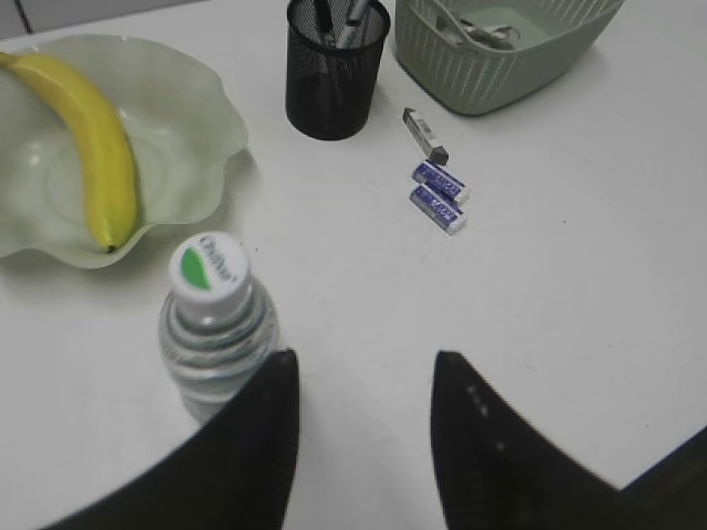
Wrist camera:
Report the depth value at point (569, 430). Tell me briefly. Maybe 37.1cm.
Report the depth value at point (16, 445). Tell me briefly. Maybe 32.3cm.
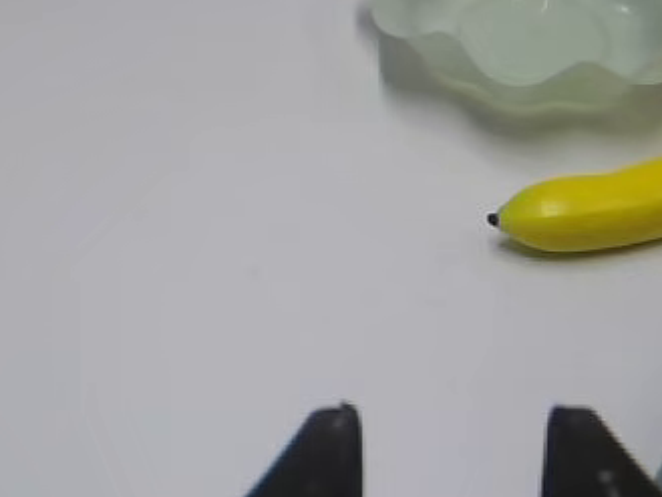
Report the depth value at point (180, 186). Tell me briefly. Maybe 49.5cm.
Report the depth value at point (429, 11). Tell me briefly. Maybe 58.7cm.
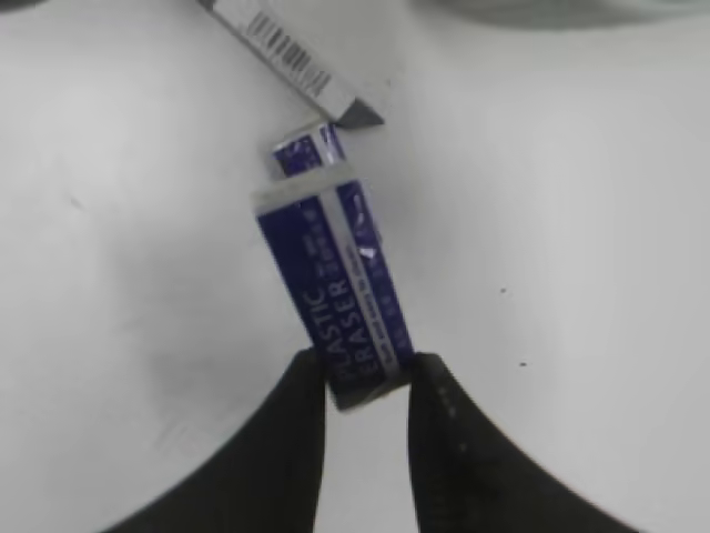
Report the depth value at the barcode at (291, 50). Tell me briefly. Maybe 15.9cm.
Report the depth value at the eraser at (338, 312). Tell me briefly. Maybe 10.4cm.
